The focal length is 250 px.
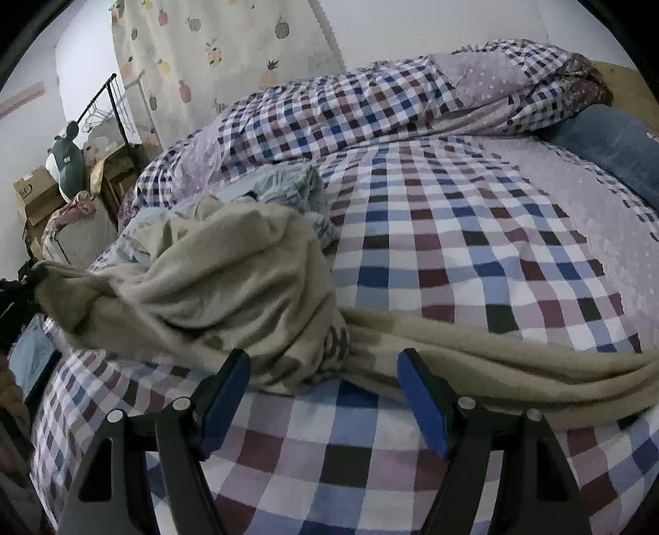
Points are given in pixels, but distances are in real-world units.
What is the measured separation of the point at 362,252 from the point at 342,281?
0.136 ft

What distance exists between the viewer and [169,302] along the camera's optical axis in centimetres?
13.0

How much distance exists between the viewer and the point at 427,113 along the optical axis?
0.468 metres

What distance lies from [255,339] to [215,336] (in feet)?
0.095

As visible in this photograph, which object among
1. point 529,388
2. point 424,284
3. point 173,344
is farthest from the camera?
point 424,284

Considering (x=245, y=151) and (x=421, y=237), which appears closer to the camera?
(x=421, y=237)

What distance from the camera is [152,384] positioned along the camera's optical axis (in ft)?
0.564

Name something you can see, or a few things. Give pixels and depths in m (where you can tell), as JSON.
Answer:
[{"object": "pale blue-grey garment", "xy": [283, 185]}, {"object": "checked bed sheet", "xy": [433, 255], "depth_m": 0.209}, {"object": "checked duvet", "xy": [371, 107], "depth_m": 0.499}, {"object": "blue pillow", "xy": [610, 144]}]

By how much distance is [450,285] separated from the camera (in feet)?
0.590

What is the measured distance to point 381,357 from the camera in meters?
0.139

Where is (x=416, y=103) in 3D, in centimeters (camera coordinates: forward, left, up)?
(46.0, -21.8, 43.1)

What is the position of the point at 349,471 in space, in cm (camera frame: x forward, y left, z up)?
(10.7, -1.3, -9.8)

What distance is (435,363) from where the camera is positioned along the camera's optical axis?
12.6cm

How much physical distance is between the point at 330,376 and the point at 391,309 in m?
0.065

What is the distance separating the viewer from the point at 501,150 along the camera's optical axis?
1.272ft

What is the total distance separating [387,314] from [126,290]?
0.573ft

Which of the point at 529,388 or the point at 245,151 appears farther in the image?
the point at 245,151

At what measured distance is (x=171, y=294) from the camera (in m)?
0.129
